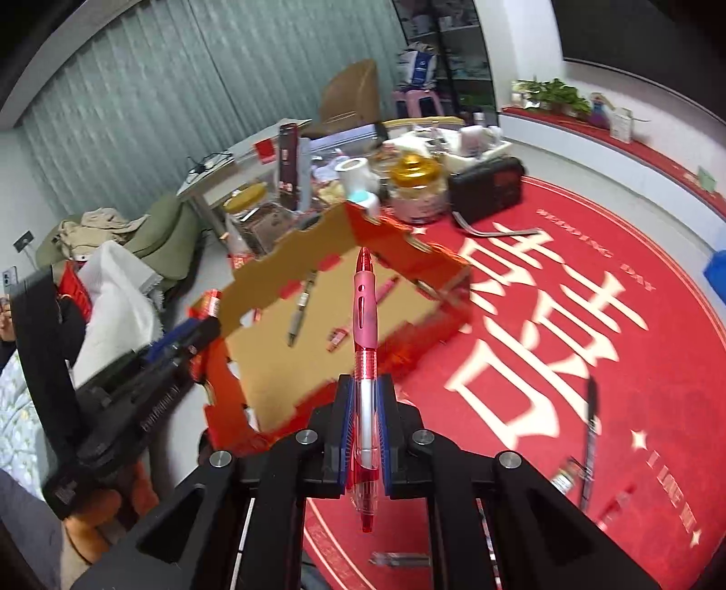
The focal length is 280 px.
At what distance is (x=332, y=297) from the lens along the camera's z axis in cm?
40.2

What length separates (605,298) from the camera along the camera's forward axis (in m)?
0.27

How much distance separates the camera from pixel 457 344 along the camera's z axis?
301mm

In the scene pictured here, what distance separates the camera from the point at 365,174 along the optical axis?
48.0 cm

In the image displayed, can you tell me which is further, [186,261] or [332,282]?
[186,261]

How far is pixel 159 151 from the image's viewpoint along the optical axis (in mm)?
1421

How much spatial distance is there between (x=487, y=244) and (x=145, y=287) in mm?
1395

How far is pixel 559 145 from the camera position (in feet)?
3.88

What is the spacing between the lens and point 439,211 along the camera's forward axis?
44.3 cm

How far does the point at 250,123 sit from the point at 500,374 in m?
2.29

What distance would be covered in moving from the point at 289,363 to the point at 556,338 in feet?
1.07

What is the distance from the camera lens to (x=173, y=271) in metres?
1.26

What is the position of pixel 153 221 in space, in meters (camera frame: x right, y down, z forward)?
(-1.305, -0.548, 1.294)

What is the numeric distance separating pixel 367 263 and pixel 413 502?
210 mm

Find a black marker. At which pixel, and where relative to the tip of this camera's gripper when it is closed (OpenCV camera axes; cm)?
[590, 421], offset (22.0, 7.2, 6.4)

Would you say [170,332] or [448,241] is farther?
[448,241]

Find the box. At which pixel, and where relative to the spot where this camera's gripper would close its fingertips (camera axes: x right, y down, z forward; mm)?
(273, 264), offset (-139, -106, 270)

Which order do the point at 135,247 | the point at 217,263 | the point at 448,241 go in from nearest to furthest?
the point at 448,241 < the point at 135,247 < the point at 217,263

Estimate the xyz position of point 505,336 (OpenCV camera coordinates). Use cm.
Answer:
(15.7, 3.0, 28.7)
